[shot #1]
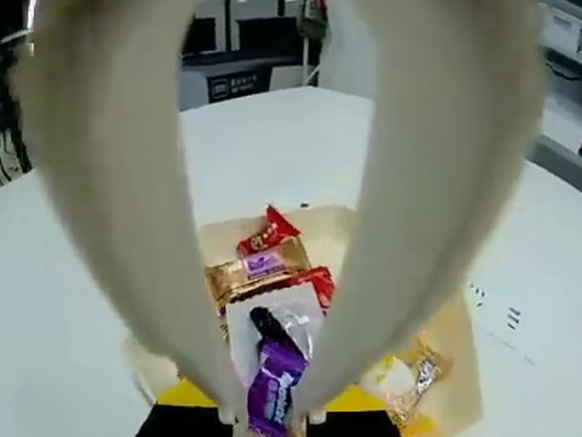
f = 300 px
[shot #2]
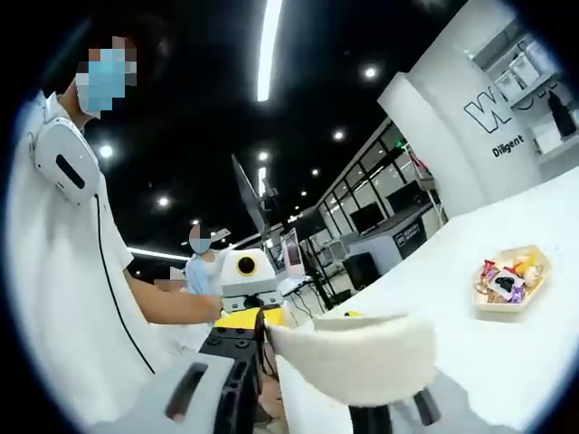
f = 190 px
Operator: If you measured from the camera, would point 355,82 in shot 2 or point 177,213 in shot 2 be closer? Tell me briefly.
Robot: Pretty sure it's point 355,82 in shot 2.
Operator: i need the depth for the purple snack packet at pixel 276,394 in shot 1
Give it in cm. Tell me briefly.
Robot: Close to 11.1 cm.
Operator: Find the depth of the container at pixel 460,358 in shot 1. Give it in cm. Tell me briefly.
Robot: Approximately 13.8 cm.
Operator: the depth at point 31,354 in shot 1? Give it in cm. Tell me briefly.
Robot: Somewhere near 13.8 cm.
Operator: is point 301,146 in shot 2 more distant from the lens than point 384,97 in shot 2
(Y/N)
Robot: Y
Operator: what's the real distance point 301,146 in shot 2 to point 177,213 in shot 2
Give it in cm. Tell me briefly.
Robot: Somewhere around 286.0 cm.
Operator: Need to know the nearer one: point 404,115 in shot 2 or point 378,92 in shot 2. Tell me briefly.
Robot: The closer one is point 404,115 in shot 2.
